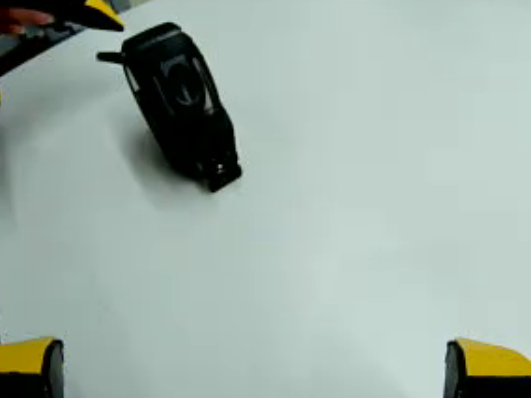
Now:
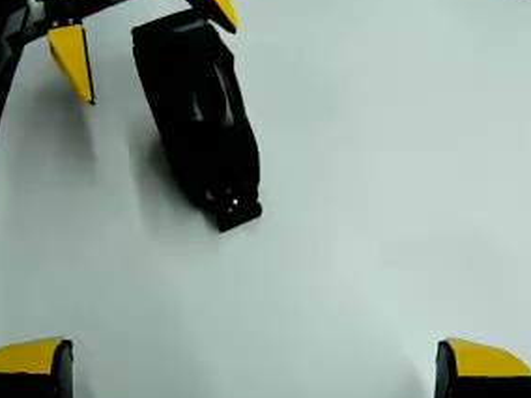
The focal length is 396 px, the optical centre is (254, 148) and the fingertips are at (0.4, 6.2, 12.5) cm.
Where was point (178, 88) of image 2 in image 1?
[167, 82]
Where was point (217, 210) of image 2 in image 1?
[207, 176]
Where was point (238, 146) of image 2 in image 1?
[217, 126]
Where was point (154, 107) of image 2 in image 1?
[141, 104]
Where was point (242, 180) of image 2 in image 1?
[224, 151]
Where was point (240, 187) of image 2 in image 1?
[222, 156]
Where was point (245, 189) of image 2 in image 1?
[227, 156]
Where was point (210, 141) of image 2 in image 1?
[193, 125]
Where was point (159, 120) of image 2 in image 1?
[151, 111]
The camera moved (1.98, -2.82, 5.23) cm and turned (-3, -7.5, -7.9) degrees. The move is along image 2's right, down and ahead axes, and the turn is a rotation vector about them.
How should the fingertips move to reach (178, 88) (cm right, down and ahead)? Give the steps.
Same point in image 1: (167, 82)
Lens distortion: small
Without the rotation = (167, 82) rotated by (3, 7.5, 7.9) degrees = (230, 54)
Parallax in x = 230 - 178 = 52 px
Pixels from centre = 230 - 254 = -24 px
Depth = (focal length * move right - pixels from centre * move ahead) / parallax = (396 * 1.98 - (-24) * 5.23) / 52 = (784.08 - (-125.52)) / 52 = 909.6 / 52 = 17.5 cm
Right of the camera = (x - centre x) * depth / focal length = (178 - 254) * 17.5 / 396 = -3.4 cm
Down from the camera = (y - centre y) * depth / focal length = (88 - 148) * 17.5 / 396 = -2.7 cm
Offset = (right, down, depth) - fingertips = (-3.4, -2.7, 17.5) - (0.4, 6.2, 12.5) = (-3.8, -8.9, 5.0) cm
Between the fingers? no
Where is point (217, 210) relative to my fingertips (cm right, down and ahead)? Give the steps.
Same point in image 1: (207, 176)
Lens distortion: small
Without the rotation = (207, 176) rotated by (3, 7.5, 7.9) degrees = (257, 152)
Parallax in y = 152 - 210 = -58 px
Pixels from centre = 152 - 148 = 4 px
Depth = (focal length * move down - pixels from centre * move ahead) / parallax = (396 * (-2.82) - 4 * 5.23) / (-58) = (-1116.72 - 20.92) / (-58) = -1137.64 / (-58) = 19.6 cm
Right of the camera = (x - centre x) * depth / focal length = (217 - 254) * 19.6 / 396 = -1.8 cm
Down from the camera = (y - centre y) * depth / focal length = (210 - 148) * 19.6 / 396 = 3.1 cm
Offset = (right, down, depth) - fingertips = (-1.8, 3.1, 19.6) - (0.4, 6.2, 12.5) = (-2.2, -3.1, 7.1) cm
Between the fingers? no
